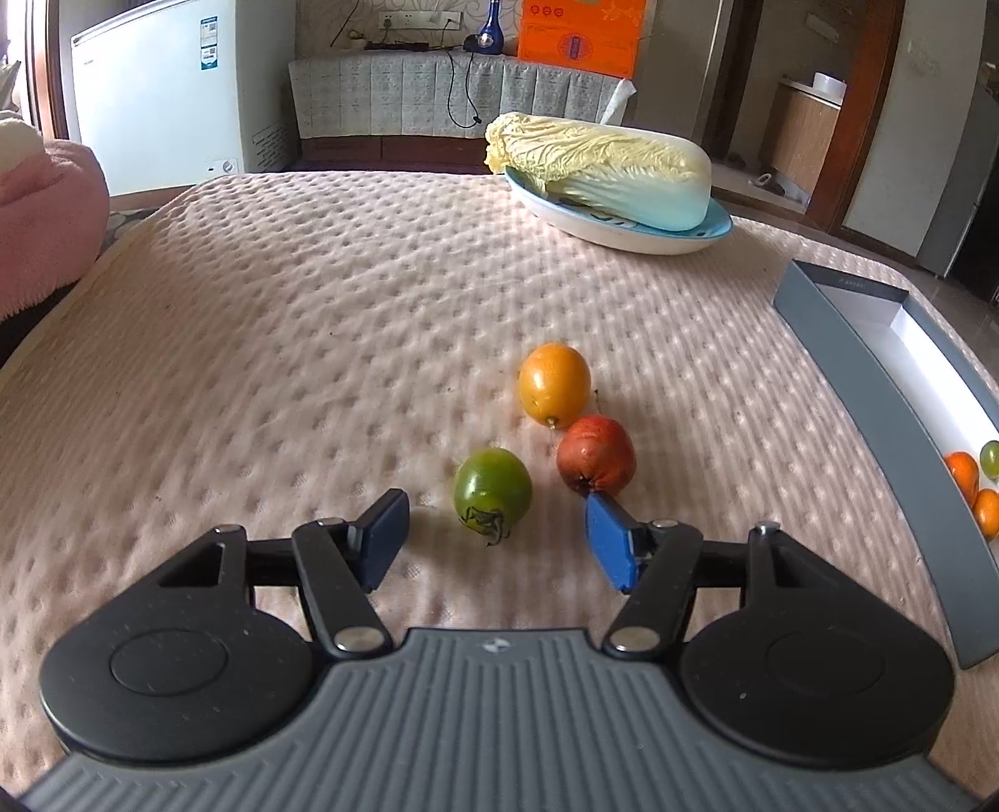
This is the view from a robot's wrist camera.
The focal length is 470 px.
The grey box located at (875, 400) is fixed in place; which horizontal direction should the blue plate located at (625, 235) be shifted to reach it? Answer in JSON. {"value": "right"}
In the wrist camera image, does the napa cabbage need to be moved right or left to be at the grey box located at (875, 400)? Answer in JSON. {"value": "right"}
left or right: which way does the grey box located at (875, 400) go to reach the green tomato located at (492, 492)? Answer in JSON. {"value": "left"}
Tell me whether the green tomato located at (492, 492) needs to go down or up in the image to reach the napa cabbage. Answer in JSON. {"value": "up"}
Relative to the napa cabbage, is the grey box located at (875, 400) up or down in the image? Answer in JSON. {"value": "down"}
As the image shows it, is the orange fruit located at (554, 383) left or right of the grey box located at (875, 400)? Answer in JSON. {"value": "left"}
Where the red fruit located at (595, 463) currently is, that's where the blue plate located at (625, 235) should go; what's the move in the camera's left/right, up/down and forward/back directions? (Unit: cm) Use signs: + is left and down and forward. Answer in JSON. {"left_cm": 5.3, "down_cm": 13.4, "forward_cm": -13.8}
